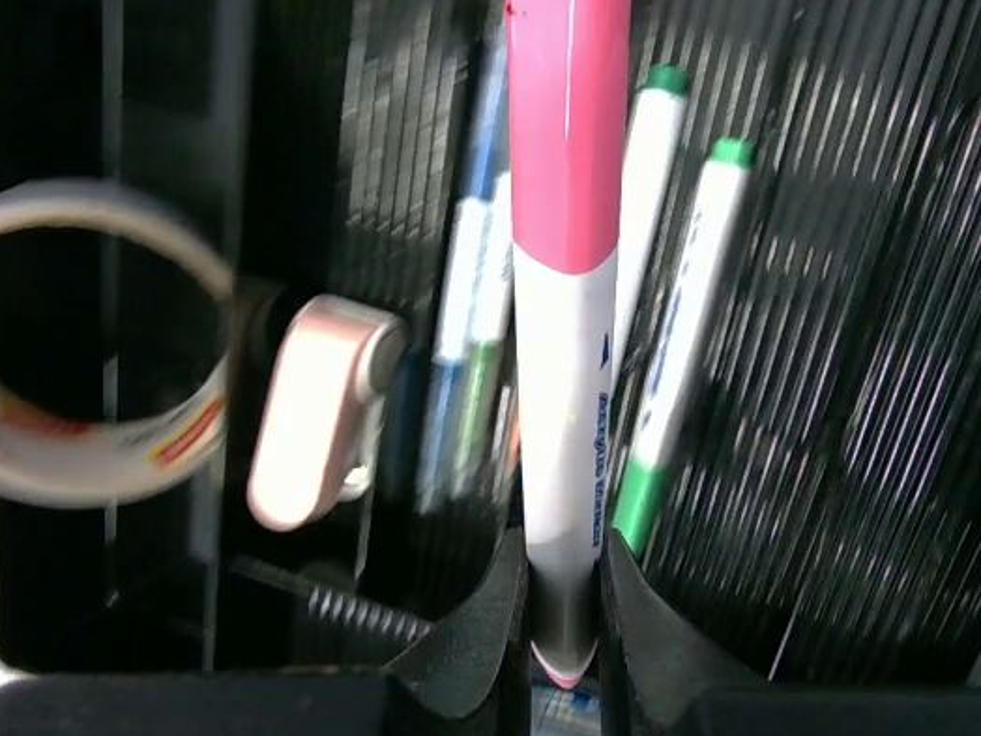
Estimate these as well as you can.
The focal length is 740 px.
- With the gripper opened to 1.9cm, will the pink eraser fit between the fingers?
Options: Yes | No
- No
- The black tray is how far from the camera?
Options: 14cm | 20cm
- 20cm
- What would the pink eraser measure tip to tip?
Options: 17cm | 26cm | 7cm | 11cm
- 7cm
